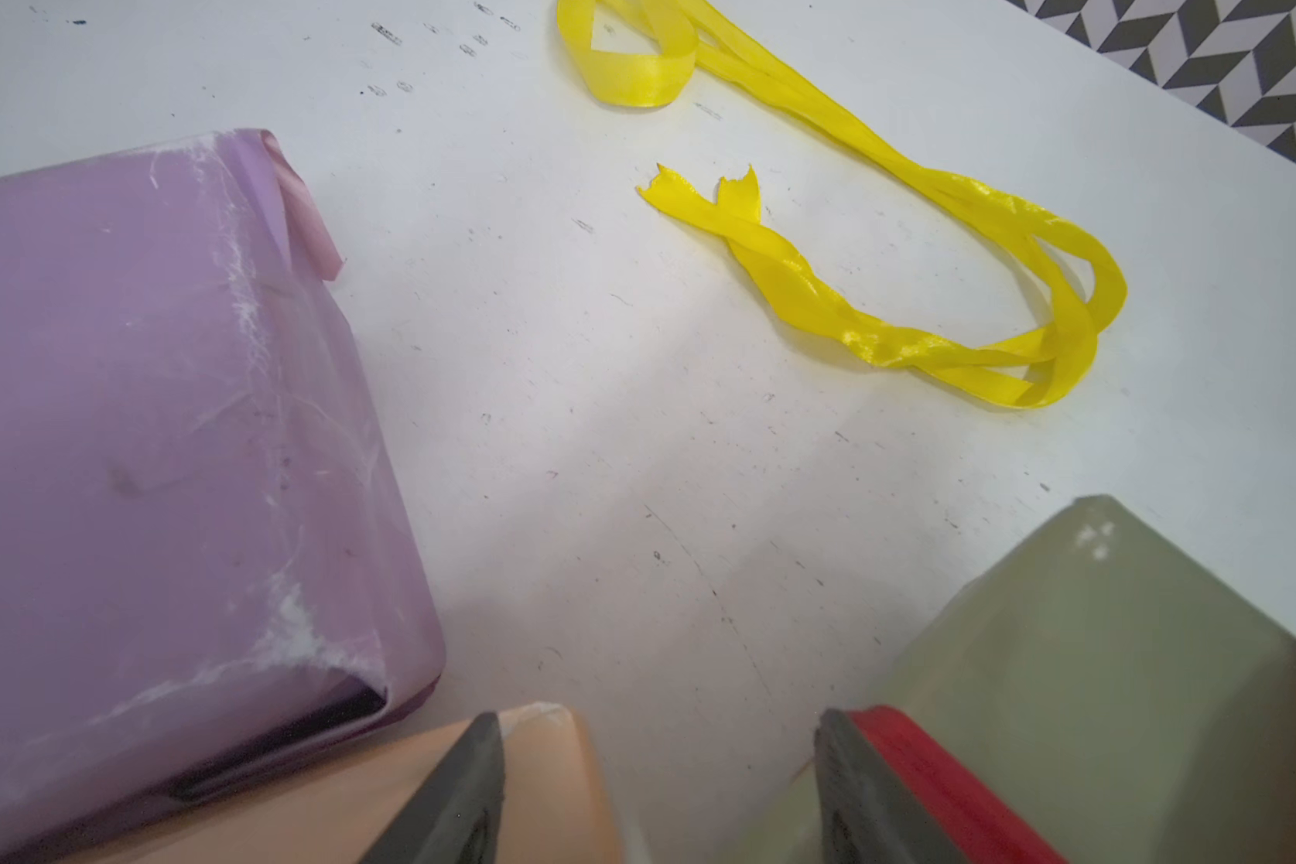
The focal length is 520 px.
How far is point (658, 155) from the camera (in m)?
0.26
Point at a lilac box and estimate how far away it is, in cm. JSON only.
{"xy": [138, 595], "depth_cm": 9.1}
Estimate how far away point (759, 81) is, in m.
0.28
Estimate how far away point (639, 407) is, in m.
0.20
